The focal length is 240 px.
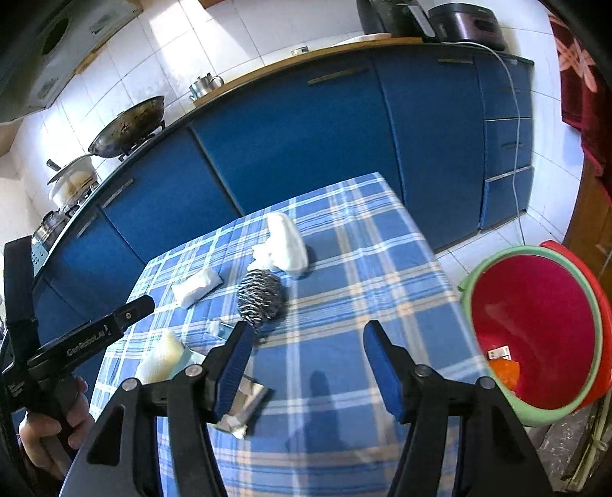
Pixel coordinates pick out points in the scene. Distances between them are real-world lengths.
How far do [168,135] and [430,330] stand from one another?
2.037ft

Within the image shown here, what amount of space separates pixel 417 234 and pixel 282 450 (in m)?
0.250

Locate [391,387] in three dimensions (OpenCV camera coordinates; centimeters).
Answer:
(3.2, 4.6, 7.5)

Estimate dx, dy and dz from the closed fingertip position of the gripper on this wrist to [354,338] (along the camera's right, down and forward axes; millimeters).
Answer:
(39, 26, 60)

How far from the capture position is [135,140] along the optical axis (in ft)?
1.804

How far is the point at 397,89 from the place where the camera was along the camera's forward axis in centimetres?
43.6

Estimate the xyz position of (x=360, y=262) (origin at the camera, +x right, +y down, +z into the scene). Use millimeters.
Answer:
(57, -3, 245)

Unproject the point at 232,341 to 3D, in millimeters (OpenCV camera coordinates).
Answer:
(-33, 35, 98)

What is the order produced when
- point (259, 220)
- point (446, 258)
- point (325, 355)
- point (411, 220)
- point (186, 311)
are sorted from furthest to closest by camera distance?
point (446, 258)
point (259, 220)
point (186, 311)
point (411, 220)
point (325, 355)

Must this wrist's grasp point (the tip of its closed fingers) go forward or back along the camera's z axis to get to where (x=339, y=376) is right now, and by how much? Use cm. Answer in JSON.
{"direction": "forward", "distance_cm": 4.1}

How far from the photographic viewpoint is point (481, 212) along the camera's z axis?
75.0cm

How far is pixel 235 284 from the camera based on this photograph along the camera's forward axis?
11.65 inches

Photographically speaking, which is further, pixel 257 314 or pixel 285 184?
pixel 285 184

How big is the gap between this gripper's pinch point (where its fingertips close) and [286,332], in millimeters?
97

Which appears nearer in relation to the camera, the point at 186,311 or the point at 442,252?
the point at 186,311

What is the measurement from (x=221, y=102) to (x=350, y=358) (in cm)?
54.3

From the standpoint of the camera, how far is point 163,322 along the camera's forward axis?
0.299 meters

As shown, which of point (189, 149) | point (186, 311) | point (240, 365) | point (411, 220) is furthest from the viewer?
point (189, 149)

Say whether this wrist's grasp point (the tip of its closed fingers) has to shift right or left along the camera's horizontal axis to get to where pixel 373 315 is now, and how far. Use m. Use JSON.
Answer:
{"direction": "right", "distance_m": 0.058}

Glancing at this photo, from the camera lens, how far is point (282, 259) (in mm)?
246

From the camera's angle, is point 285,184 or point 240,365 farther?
point 285,184

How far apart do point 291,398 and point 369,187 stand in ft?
1.004

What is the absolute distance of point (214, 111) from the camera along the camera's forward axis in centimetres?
41.7

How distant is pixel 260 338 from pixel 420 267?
0.174 meters

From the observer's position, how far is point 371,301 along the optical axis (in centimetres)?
20.8

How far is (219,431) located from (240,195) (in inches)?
20.91

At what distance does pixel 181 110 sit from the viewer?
0.745 meters
